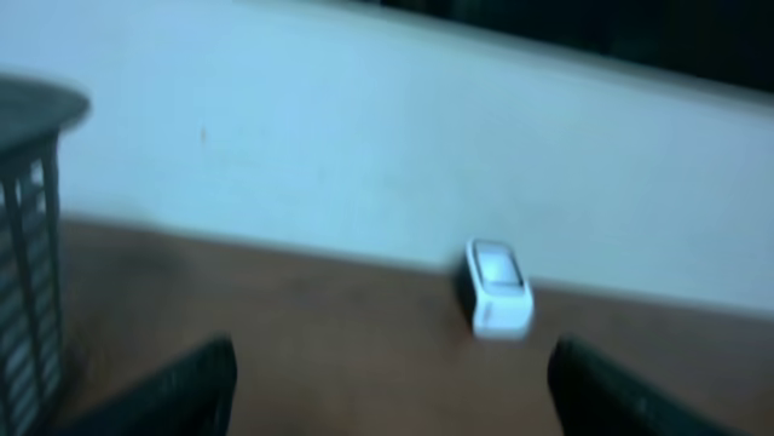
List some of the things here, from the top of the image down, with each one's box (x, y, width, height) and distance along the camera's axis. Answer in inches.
- gray plastic basket: [0, 75, 88, 361]; 9.2 in
- white plastic device: [466, 239, 67, 100]; 21.5 in

